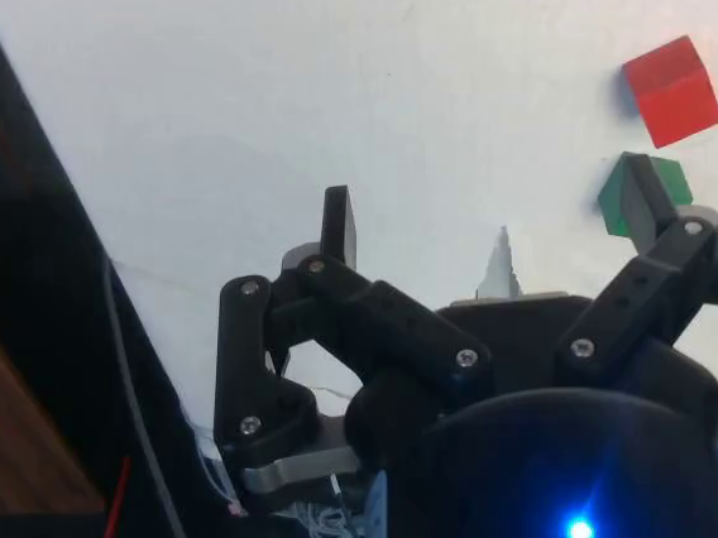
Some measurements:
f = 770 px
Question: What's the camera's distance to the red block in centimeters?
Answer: 52.5

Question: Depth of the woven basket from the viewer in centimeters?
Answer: Can't see any woven basket.

